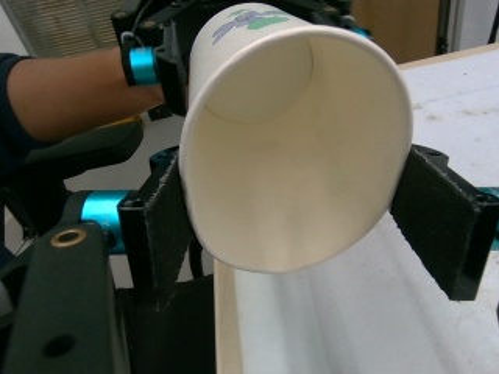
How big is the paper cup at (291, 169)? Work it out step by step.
Real size ≈ 6.8 cm
Edges: (279, 272), (310, 24)
Size in the image = √((310 − 279)² + (272 − 24)²) = 250 px
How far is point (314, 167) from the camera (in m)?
0.131
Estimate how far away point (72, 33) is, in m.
2.175
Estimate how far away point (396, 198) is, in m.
0.104
